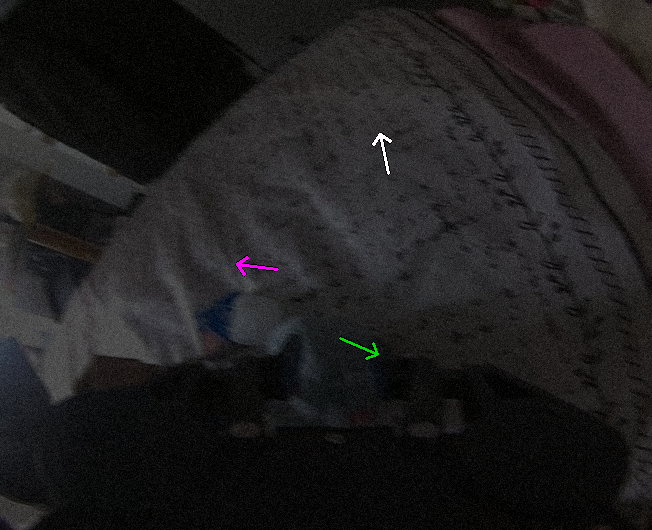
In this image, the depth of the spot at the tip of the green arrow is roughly 0.111 m.
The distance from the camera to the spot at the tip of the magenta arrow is 0.320 m.
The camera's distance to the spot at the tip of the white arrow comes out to 0.256 m.
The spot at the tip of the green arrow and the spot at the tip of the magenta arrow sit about 0.244 m from each other.
